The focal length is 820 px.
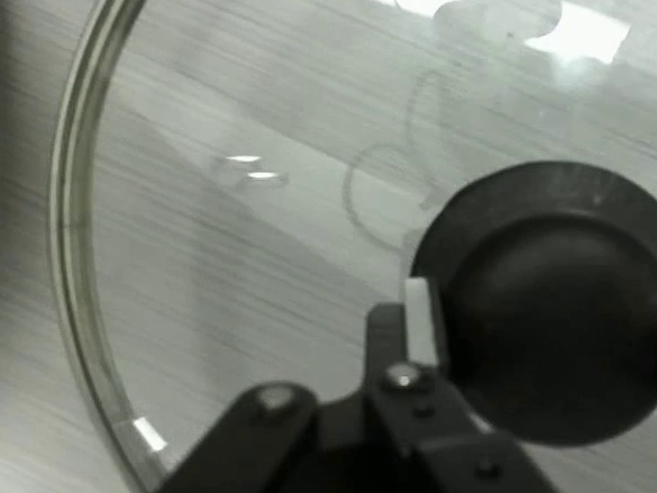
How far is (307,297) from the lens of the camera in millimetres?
280

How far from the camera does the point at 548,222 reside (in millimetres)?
152

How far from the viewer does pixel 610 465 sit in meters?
0.27

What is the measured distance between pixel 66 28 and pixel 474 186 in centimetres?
17.1

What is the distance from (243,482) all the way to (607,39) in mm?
188

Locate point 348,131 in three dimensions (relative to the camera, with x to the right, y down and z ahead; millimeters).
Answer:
(7, -37, 264)

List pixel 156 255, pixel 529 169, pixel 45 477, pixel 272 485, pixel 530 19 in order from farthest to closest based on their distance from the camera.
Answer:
pixel 45 477 → pixel 156 255 → pixel 530 19 → pixel 529 169 → pixel 272 485

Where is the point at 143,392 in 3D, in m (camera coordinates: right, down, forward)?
(-0.066, 0.053, 0.304)

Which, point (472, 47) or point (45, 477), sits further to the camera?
point (45, 477)

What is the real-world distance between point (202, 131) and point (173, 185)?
2.1 cm

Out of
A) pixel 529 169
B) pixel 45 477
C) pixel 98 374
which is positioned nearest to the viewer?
pixel 529 169

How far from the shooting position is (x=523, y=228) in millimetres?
153

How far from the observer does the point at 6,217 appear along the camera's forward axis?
0.987ft

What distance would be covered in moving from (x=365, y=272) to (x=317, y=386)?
4.5 centimetres

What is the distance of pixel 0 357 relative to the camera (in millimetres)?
314

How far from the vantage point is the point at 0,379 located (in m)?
0.32

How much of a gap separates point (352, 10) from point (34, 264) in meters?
0.14

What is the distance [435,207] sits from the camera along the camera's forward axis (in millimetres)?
263

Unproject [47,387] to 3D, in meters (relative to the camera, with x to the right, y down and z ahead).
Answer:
(-0.102, 0.052, 0.313)

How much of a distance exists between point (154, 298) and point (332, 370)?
0.221 feet

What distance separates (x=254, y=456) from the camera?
108 mm

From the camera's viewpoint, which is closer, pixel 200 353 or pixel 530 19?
pixel 530 19

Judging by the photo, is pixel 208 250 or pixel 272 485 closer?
pixel 272 485
